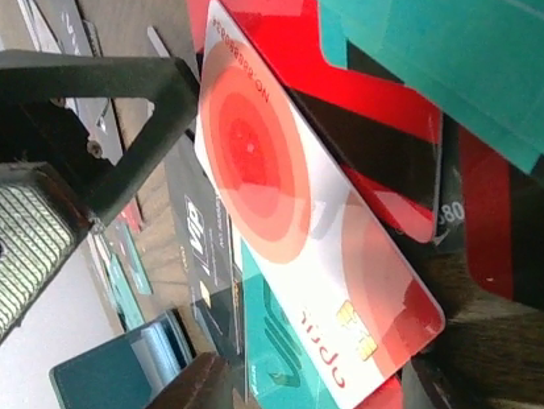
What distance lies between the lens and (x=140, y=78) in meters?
0.143

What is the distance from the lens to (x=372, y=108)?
7.8 centimetres

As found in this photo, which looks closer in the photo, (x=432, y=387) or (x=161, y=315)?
(x=432, y=387)

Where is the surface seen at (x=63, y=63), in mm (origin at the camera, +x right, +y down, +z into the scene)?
(-59, -40, 149)

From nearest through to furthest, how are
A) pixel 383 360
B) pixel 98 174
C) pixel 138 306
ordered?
pixel 383 360 → pixel 98 174 → pixel 138 306

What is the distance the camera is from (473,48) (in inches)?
2.20

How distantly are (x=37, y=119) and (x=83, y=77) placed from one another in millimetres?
29

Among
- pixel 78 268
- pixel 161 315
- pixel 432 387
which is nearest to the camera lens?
pixel 432 387

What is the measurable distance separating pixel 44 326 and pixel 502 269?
2.707ft

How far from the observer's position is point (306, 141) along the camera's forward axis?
9.8 cm

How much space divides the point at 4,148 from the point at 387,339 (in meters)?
0.141

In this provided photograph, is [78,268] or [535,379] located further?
[78,268]

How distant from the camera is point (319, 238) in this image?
106mm

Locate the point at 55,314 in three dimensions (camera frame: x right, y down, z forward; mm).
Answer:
(-322, 165, 793)

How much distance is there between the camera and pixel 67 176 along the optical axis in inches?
6.82

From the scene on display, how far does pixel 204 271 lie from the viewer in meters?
0.202

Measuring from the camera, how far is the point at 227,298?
188mm

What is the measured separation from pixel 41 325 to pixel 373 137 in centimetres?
81.1

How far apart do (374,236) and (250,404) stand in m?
0.148

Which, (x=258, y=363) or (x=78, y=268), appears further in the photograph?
(x=78, y=268)

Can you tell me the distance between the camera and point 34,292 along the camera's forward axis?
0.104m

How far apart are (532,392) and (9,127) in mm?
163

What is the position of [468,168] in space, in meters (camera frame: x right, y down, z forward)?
(0.025, -0.005, 0.064)
